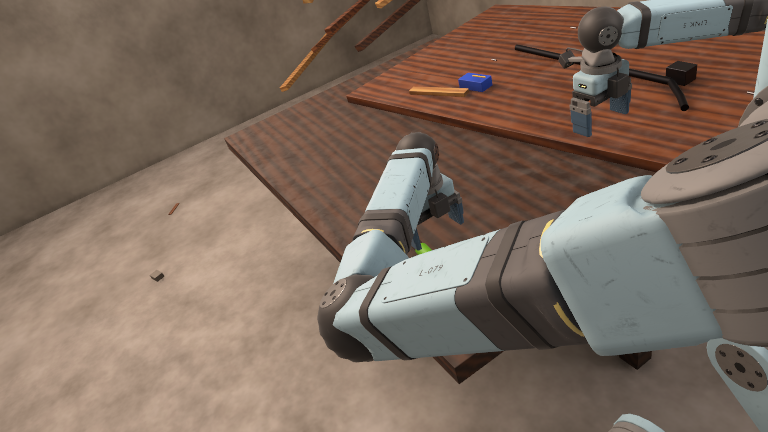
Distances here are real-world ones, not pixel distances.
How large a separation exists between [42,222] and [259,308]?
1.91 meters

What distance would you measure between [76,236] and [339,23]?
1.86 meters

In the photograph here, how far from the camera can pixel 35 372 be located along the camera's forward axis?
2066 mm

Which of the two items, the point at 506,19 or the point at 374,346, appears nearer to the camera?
the point at 374,346

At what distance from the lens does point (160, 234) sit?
8.791 feet

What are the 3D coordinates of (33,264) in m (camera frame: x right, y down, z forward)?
(-1.830, 0.253, 2.752)

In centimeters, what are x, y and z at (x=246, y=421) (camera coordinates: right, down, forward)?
(-42.7, 63.9, 163.9)

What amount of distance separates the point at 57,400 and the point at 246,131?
3.933ft

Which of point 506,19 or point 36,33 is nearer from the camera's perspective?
point 506,19

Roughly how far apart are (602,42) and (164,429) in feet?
5.44

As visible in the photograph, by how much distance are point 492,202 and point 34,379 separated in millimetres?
1895

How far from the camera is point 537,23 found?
212.1 cm

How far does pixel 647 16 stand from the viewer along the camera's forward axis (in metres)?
0.89

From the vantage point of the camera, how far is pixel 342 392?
163.8 centimetres

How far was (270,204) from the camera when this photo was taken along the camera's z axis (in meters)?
2.65

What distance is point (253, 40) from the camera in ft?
11.24

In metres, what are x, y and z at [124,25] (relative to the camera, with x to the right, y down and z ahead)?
(-1.485, -1.090, 3.017)

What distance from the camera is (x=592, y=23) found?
90.4cm

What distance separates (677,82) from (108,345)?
219.4 cm

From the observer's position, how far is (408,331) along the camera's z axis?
508 mm

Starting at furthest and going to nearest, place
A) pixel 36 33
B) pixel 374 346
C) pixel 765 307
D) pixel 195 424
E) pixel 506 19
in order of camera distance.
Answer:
pixel 36 33
pixel 506 19
pixel 195 424
pixel 374 346
pixel 765 307

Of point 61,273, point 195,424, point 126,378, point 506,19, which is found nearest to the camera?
point 195,424

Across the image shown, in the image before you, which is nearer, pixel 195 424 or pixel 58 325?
pixel 195 424
